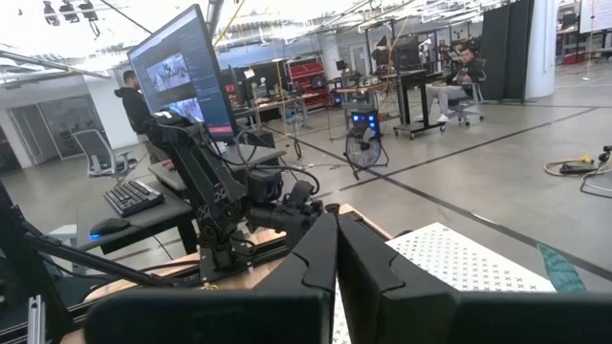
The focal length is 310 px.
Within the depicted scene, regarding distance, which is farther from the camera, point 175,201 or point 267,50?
point 267,50

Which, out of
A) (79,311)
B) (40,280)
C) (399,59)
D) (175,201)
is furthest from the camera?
(399,59)

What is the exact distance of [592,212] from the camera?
2.199 m

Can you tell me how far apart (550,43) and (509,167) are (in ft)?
10.989

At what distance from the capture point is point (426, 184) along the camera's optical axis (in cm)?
316.1

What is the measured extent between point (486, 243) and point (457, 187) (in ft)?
3.125

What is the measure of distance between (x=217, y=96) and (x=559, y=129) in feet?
14.774

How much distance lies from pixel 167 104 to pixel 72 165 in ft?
16.828

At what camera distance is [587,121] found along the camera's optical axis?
155.10 inches

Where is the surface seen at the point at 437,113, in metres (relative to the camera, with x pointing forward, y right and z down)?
(5.088, 2.132, -0.999)

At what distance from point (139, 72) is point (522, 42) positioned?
19.416ft

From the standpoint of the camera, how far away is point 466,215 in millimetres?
2483

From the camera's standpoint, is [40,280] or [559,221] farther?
[559,221]

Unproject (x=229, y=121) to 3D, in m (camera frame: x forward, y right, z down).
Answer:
(1.031, -0.258, -0.174)

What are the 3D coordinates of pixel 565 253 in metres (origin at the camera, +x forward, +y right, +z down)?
(1.859, 1.553, 0.477)

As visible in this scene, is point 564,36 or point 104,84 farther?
point 564,36

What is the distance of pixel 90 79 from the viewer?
15.884ft

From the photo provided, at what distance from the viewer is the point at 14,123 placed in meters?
4.709

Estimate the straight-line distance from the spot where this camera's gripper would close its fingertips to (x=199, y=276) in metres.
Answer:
0.732

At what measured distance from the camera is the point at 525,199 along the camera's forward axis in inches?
99.90

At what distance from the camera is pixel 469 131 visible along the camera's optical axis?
4.507 m

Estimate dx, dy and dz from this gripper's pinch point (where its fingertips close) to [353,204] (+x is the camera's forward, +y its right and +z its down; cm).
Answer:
(298.7, 44.8, 27.5)

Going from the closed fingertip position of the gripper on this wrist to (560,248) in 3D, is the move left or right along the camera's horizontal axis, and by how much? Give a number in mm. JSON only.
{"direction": "right", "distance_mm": 1556}

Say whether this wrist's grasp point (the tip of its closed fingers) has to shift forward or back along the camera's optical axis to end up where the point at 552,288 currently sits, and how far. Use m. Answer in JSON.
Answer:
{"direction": "forward", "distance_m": 0.228}

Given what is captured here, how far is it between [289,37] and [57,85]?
12.146 ft

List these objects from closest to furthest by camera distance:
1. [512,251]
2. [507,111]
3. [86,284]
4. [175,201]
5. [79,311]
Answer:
[79,311], [86,284], [175,201], [512,251], [507,111]

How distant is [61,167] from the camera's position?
17.353 ft
